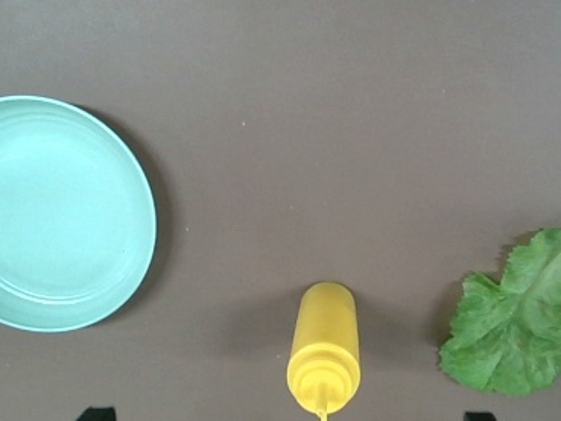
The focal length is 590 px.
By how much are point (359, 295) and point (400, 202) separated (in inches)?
3.50

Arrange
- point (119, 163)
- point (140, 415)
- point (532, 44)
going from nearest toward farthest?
point (532, 44), point (119, 163), point (140, 415)

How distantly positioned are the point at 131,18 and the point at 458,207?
1.006 feet

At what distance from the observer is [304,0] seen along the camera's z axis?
1.516ft

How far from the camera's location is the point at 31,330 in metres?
0.547

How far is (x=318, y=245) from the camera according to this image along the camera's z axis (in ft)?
1.646

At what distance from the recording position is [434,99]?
466 mm

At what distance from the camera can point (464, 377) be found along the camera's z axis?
0.500m

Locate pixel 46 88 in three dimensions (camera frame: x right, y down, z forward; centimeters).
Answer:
(-19.1, -10.0, 50.0)

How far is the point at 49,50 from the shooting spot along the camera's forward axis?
0.493 meters

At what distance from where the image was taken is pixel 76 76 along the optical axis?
0.495 m

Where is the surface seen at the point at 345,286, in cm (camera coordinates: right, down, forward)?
(5.7, 6.6, 50.7)

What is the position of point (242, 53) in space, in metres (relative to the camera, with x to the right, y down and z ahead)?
(-0.030, -0.126, 0.476)

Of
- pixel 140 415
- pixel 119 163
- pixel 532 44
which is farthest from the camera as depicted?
pixel 140 415

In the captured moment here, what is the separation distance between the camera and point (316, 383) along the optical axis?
0.313m

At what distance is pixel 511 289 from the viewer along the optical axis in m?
0.476

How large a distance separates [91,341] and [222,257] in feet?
0.477

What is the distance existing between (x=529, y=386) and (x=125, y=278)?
0.363 meters

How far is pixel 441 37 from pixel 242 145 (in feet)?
0.598

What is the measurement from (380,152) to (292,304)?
6.00 inches

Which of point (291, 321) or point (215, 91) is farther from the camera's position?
point (291, 321)

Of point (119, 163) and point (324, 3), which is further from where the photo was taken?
point (119, 163)
